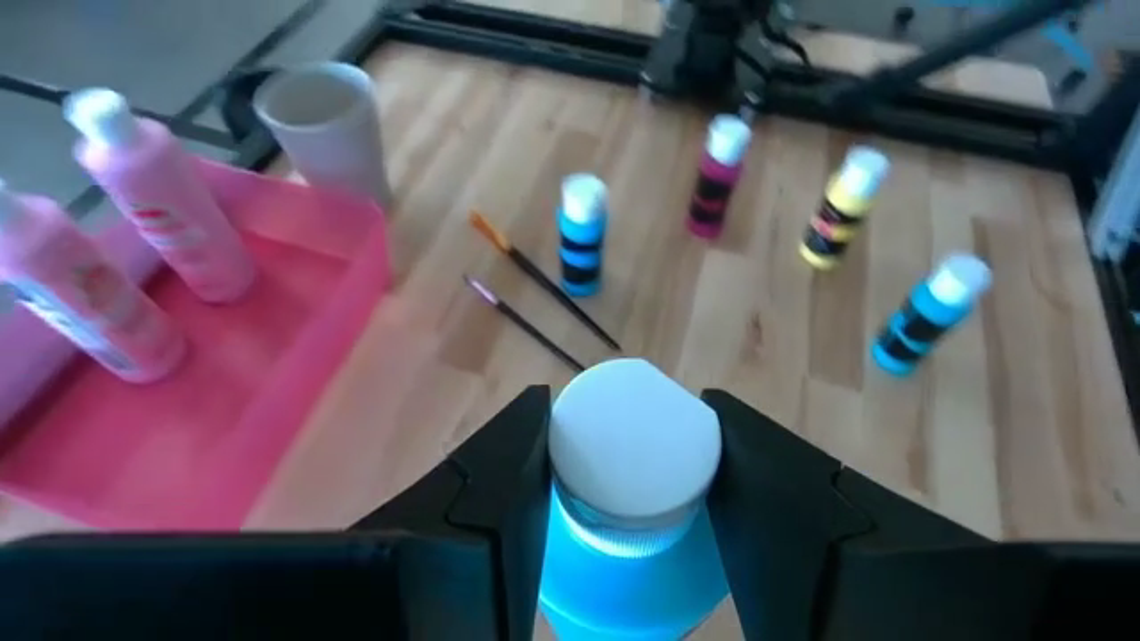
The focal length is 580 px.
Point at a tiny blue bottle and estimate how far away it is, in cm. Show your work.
Location: (936, 308)
Edge pixels: (879, 364), (979, 261)
Apparent size = sqrt((979 - 879)**2 + (364 - 261)**2) = 144 px
Physical size ~ 10.0 cm
Distance from the camera = focal length * physical size / apparent size = 580 * 10.0 / 144 = 40.3 cm
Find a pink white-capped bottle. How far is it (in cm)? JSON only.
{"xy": [731, 132], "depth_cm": 42.8}
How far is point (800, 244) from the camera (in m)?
0.50
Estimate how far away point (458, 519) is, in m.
0.06
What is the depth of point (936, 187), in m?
0.54
